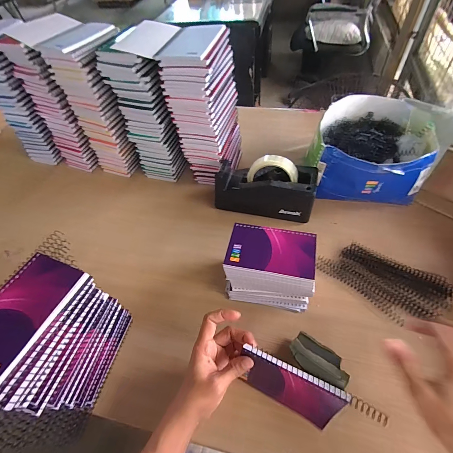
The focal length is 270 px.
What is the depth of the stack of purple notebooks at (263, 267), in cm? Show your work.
Endpoints: (222, 267), (316, 267)
Real span ≈ 15.1 cm
Apparent span = 316 − 222 = 94 px
Distance = focal length × real span / apparent span = 270 × 15.1 / 94 = 43.4 cm
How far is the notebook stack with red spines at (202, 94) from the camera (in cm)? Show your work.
Endpoints: (187, 26), (214, 184)
Real span ≈ 34.6 cm
Apparent span = √((214 − 187)² + (184 − 26)²) = 160 px
Distance = focal length × real span / apparent span = 270 × 34.6 / 160 = 58.4 cm
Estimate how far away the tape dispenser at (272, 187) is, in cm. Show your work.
Endpoints: (214, 183), (315, 195)
Real span ≈ 20.6 cm
Apparent span = √((315 − 214)² + (195 − 183)²) = 102 px
Distance = focal length × real span / apparent span = 270 × 20.6 / 102 = 54.5 cm
